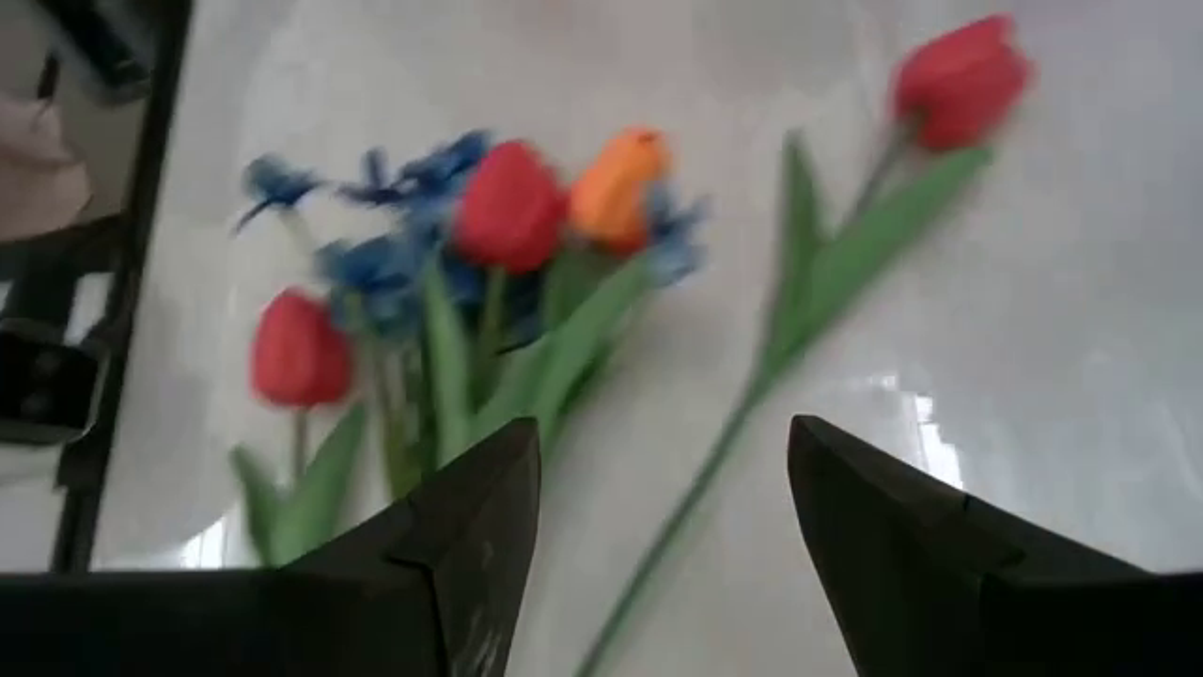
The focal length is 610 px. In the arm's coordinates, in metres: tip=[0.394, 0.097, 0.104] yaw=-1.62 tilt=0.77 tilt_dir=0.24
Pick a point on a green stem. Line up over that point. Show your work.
Green stem: at (724, 444)
Where the gripper would land: (722, 506)
Error right in the image ≈ 0.002 m
Error up in the image ≈ 0.020 m
Image right, in the arm's axes = (cos(yaw), sin(yaw)) = (cos(-1.62), sin(-1.62)) = (-0.049, -0.999)
Image up, in the arm's axes = (-sin(yaw), cos(yaw)) = (0.999, -0.049)
Move = error right * image right + error up * image up = 0.002 * (-0.049, -0.999) + 0.020 * (0.999, -0.049) = (0.020, -0.003) m
New position = tip + move = (0.394, 0.097) + (0.020, -0.003) = (0.414, 0.094) m
Distance to move = sqrt(0.020^2 + (-0.003)^2) = 0.02022 m
Lined up before the move (within 0.02 m)? 0.02022 >= 0.02, so no
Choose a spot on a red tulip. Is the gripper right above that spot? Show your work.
Red tulip: at (303, 350)
Where the gripper would land: (722, 506)
Error right in the image ≈ -0.148 m
Error up in the image ≈ 0.056 m
Image right, in the arm's axes = (cos(yaw), sin(yaw)) = (cos(-1.62), sin(-1.62)) = (-0.049, -0.999)
Image up, in the arm's axes = (-sin(yaw), cos(yaw)) = (0.999, -0.049)
Move = error right * image right + error up * image up = -0.148 * (-0.049, -0.999) + 0.056 * (0.999, -0.049) = (0.063, 0.145) m
New position = tip + move = (0.394, 0.097) + (0.063, 0.145) = (0.457, 0.242) m
Distance to move = sqrt(0.063^2 + 0.145^2) = 0.158 m
Lined up (within 0.02 m)? 0.158 >= 0.02, so no
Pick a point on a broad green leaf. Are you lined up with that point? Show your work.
Broad green leaf: at (311, 510)
Where the gripper would land: (722, 506)
Error right in the image ≈ -0.147 m
Error up in the image ≈ 0.000 m
Image right, in the arm's axes = (cos(yaw), sin(yaw)) = (cos(-1.62), sin(-1.62)) = (-0.049, -0.999)
Image up, in the arm's axes = (-sin(yaw), cos(yaw)) = (0.999, -0.049)
Move = error right * image right + error up * image up = -0.147 * (-0.049, -0.999) + 0.000 * (0.999, -0.049) = (0.007, 0.147) m
New position = tip + move = (0.394, 0.097) + (0.007, 0.147) = (0.401, 0.244) m
Distance to move = sqrt(0.007^2 + 0.147^2) = 0.147 m
Lined up (within 0.02 m)? 0.147 >= 0.02, so no
